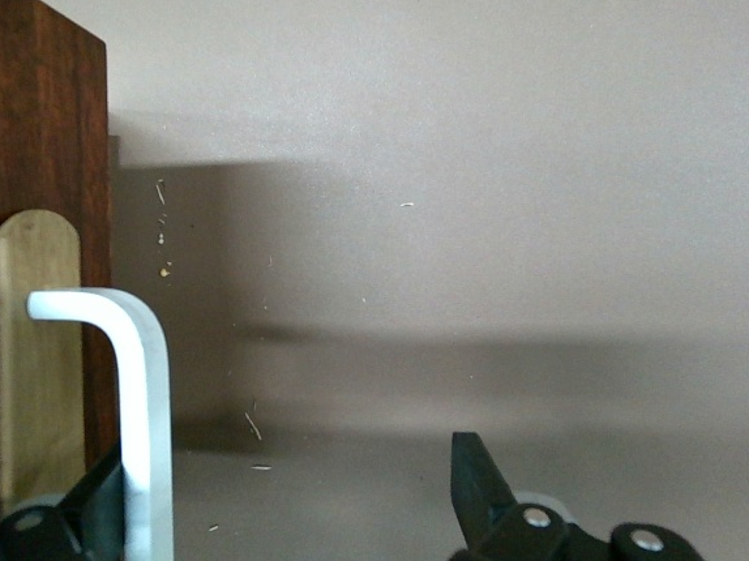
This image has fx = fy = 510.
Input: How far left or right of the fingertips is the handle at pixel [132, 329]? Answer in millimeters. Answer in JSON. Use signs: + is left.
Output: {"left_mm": 40}
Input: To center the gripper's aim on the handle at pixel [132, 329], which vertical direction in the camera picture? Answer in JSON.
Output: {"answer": "up"}
